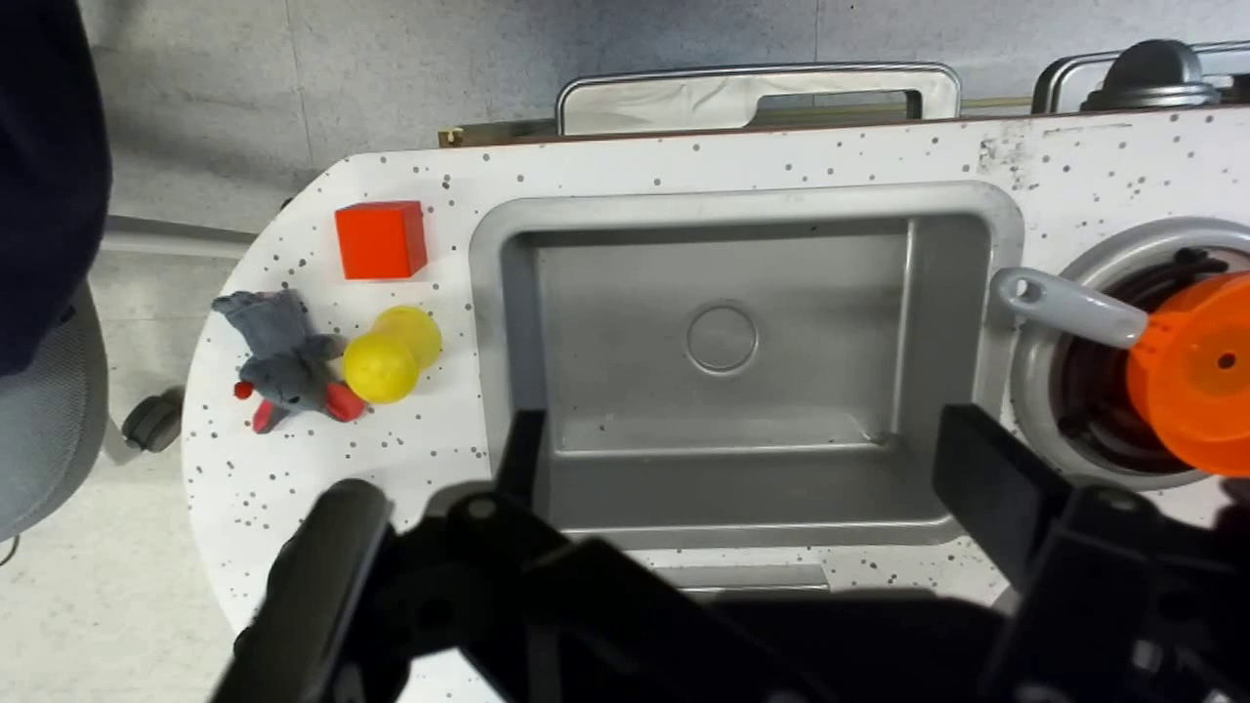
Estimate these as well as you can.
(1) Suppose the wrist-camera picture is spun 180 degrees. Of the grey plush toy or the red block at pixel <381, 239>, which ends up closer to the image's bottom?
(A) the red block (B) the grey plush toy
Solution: (A)
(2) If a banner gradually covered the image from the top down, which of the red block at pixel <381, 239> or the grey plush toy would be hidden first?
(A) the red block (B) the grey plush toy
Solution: (A)
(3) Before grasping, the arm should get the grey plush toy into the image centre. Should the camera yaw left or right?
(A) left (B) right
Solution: (A)
